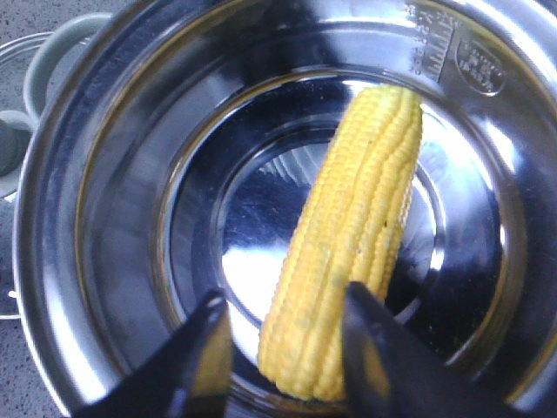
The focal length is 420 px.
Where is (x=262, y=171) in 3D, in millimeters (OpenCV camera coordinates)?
(-12, -17, 257)

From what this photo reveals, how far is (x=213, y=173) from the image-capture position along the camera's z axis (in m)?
0.248

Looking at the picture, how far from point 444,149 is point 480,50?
57 mm

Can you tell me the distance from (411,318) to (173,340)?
0.163 meters

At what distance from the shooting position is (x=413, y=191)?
0.237 metres

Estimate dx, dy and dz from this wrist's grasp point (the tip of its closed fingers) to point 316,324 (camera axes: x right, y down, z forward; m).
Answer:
(0.012, 0.014, 0.040)

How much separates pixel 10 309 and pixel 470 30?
0.334 m

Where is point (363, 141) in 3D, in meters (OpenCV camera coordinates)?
(0.035, -0.025, 0.183)

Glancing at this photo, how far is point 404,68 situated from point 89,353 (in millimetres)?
187

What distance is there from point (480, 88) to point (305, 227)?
97 mm

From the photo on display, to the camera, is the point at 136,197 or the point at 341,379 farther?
the point at 136,197

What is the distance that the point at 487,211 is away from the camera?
20.5 cm

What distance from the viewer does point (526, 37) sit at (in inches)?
6.02

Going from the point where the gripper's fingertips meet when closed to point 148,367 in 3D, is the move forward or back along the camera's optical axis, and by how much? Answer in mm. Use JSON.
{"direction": "back", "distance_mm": 39}

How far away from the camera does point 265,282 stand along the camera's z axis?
241mm

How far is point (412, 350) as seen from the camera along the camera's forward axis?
0.082 m

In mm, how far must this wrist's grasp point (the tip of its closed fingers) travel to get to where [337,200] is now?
68

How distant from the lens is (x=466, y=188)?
21.4 cm

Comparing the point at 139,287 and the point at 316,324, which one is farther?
the point at 139,287

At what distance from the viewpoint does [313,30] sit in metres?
0.214

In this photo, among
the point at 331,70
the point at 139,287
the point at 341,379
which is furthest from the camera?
the point at 331,70

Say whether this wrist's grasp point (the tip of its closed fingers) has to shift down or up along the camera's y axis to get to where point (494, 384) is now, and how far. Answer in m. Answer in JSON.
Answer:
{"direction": "down", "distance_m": 0.035}

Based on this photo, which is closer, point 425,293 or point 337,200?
point 337,200

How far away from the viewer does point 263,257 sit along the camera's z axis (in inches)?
9.66

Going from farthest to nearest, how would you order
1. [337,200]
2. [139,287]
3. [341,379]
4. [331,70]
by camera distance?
[331,70], [139,287], [337,200], [341,379]

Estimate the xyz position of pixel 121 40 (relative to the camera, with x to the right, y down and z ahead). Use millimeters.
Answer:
(-72, -71, 192)

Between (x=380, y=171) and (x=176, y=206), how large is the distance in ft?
0.389
